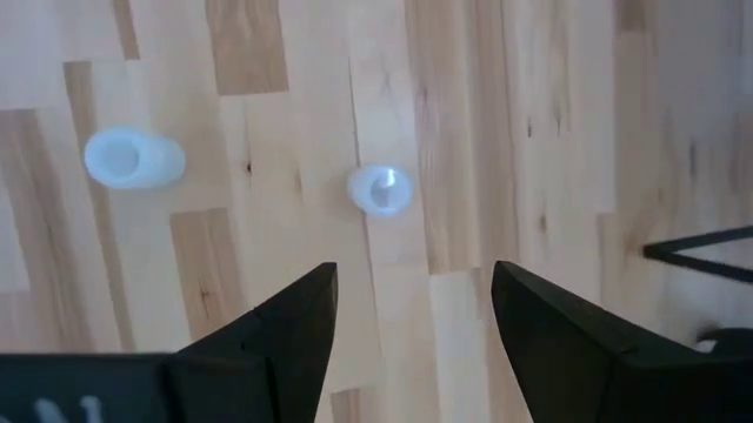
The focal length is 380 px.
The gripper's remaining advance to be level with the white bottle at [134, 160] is 97 mm.
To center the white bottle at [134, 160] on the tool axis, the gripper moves 138 mm to the left and 12 mm up.
